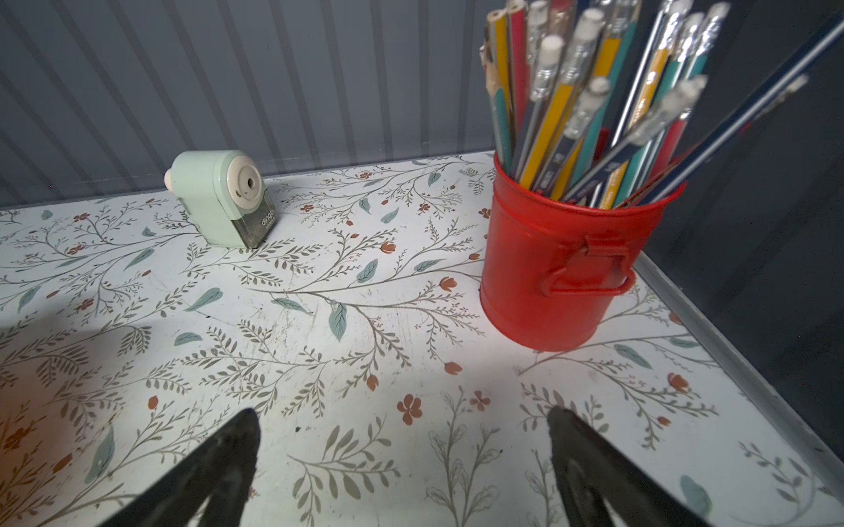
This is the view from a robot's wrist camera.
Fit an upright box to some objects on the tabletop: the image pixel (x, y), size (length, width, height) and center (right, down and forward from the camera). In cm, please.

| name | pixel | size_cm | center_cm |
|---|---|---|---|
| red metal bucket | [552, 271] | [8.5, 3.0, 11.1] | [8.0, 1.2, 18.8] |

